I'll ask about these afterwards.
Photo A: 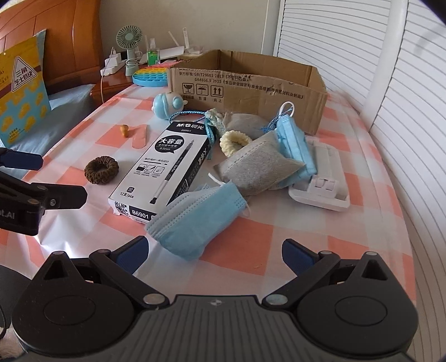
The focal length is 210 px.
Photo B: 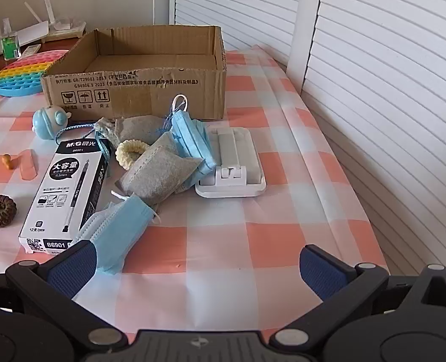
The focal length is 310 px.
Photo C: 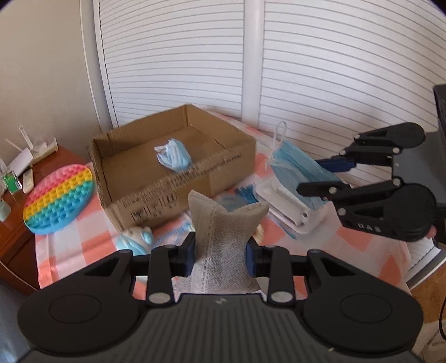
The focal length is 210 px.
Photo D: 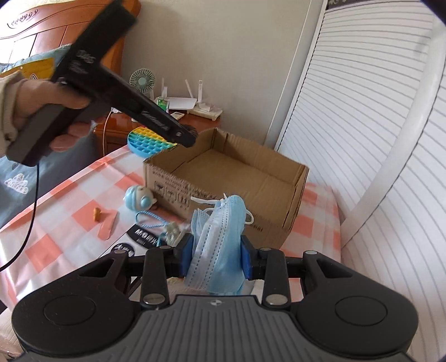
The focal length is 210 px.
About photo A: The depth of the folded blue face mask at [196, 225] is 15 centimeters.
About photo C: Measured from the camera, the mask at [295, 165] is 22 centimeters away.
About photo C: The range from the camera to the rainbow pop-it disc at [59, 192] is 34 centimeters.
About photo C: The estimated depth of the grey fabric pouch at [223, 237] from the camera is 13 centimeters.
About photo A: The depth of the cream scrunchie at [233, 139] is 24 centimeters.
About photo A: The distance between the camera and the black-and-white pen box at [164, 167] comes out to 21 centimeters.
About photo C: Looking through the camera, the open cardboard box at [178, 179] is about 28 centimeters away.
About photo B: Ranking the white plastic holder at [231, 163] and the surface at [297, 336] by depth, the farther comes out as the white plastic holder at [231, 163].
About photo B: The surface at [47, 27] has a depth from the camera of 83 centimeters.
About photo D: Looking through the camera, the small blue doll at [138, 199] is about 32 centimeters away.
